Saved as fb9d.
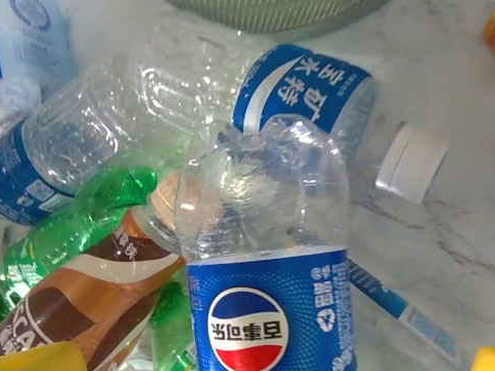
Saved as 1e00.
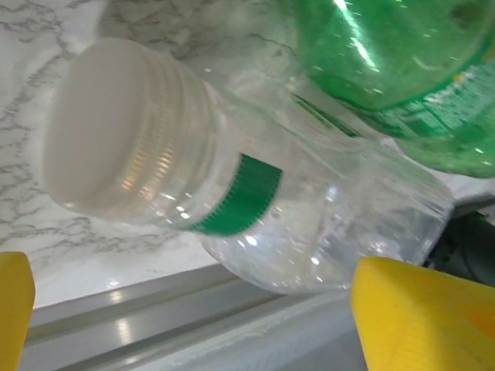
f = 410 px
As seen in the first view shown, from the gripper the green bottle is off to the left.
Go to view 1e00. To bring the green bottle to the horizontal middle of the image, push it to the left.
